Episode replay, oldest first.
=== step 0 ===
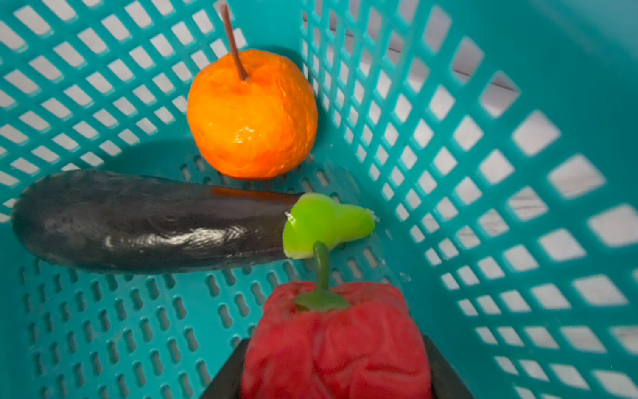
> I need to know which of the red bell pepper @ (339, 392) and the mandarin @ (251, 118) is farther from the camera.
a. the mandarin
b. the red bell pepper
a
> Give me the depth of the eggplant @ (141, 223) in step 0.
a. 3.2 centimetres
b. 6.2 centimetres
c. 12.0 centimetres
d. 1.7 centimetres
c
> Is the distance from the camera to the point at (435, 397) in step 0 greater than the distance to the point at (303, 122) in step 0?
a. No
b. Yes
a
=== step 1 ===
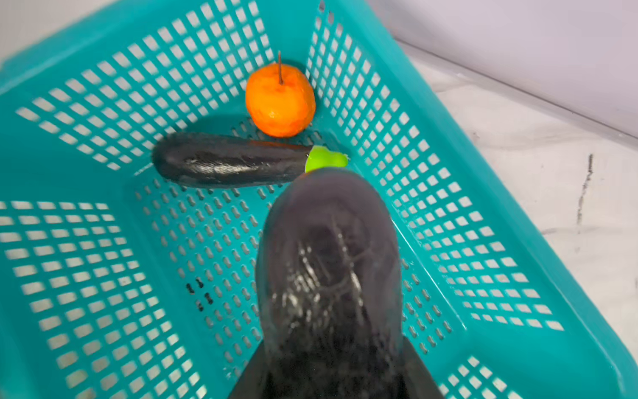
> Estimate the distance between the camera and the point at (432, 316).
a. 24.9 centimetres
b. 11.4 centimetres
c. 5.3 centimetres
a
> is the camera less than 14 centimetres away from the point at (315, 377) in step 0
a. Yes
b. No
a
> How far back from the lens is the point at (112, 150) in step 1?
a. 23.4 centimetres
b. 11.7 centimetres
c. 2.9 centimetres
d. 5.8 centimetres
a
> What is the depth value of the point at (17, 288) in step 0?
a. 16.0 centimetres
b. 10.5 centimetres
a
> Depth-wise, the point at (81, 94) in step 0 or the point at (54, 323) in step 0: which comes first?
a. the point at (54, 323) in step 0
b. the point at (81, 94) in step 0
b
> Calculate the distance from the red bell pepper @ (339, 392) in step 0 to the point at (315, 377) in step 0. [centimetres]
0.7 centimetres
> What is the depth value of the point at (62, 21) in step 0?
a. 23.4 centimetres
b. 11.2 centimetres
b
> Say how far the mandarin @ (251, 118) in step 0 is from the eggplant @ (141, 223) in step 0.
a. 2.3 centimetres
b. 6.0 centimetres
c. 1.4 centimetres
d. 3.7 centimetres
b
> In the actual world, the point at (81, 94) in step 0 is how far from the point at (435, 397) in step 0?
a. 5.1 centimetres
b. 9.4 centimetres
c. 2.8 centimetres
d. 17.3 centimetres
d
